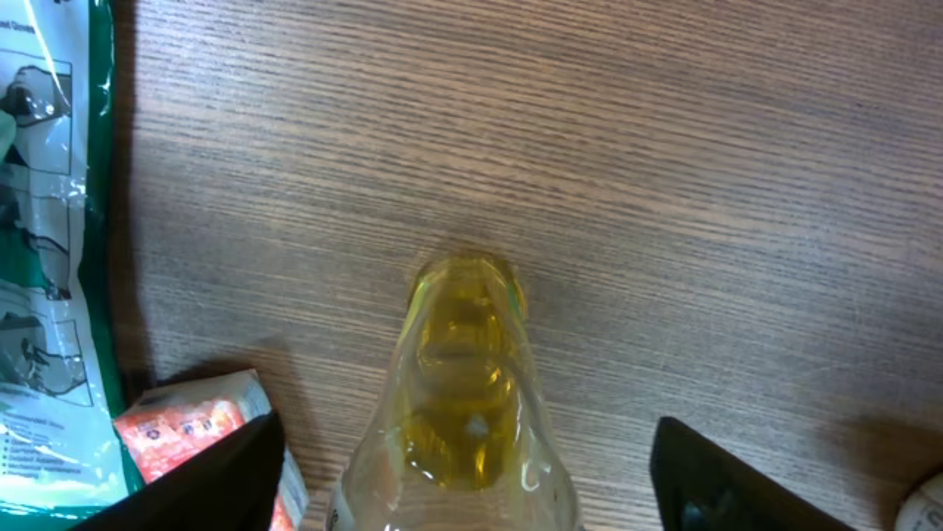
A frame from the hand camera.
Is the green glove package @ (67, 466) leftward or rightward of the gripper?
left

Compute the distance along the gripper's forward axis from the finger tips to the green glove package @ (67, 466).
7.9 centimetres

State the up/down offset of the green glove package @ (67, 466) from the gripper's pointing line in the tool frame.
9.6 centimetres down

